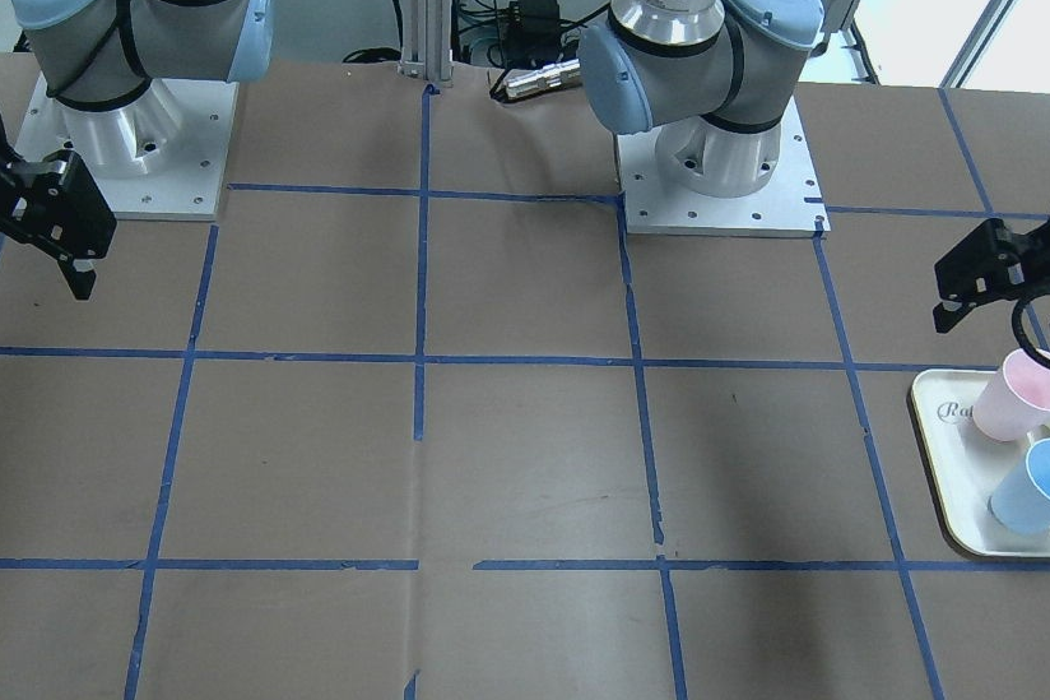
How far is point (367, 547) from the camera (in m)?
0.861
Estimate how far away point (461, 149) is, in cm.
113.8
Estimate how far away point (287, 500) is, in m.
0.880
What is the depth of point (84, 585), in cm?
83.0
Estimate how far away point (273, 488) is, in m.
0.892
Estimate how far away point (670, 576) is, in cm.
86.0
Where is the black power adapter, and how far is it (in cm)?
(533, 26), 222.4 cm
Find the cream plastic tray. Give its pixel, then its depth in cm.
(960, 466), 93.6 cm
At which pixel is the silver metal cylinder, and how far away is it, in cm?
(556, 75), 117.5 cm
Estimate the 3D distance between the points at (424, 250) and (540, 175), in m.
0.190
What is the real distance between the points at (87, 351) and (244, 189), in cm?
28.1
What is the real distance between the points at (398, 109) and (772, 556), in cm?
73.2
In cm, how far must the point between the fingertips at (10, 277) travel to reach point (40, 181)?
11.6
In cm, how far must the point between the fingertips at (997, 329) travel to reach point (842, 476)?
29.4
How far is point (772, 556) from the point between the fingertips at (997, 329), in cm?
30.5
